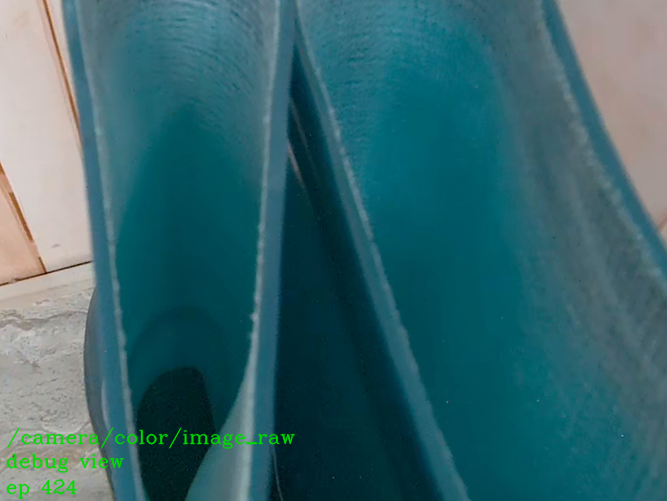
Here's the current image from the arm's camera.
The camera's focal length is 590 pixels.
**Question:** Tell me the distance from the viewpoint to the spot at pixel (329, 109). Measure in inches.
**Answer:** Estimated at 4.2 in.

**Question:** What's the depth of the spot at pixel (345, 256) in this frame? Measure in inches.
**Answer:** Roughly 3.7 in from the viewpoint.

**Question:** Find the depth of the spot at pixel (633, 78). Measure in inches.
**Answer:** Roughly 12.3 in from the viewpoint.

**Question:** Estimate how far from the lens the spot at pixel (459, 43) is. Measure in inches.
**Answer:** 4.9 in from the camera.

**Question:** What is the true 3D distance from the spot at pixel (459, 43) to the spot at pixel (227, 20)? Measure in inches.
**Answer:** Just about 1.7 in.

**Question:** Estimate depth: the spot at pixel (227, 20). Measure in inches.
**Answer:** 4.6 in, roughly.

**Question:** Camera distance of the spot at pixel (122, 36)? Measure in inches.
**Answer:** It's roughly 4.4 in from the lens.

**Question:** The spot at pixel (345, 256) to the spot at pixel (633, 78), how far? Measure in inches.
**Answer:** About 10.3 in, straight-line.

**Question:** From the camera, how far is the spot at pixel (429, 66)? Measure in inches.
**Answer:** 4.9 in.

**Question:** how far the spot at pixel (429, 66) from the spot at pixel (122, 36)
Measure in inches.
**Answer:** Best guess: 2.3 in.

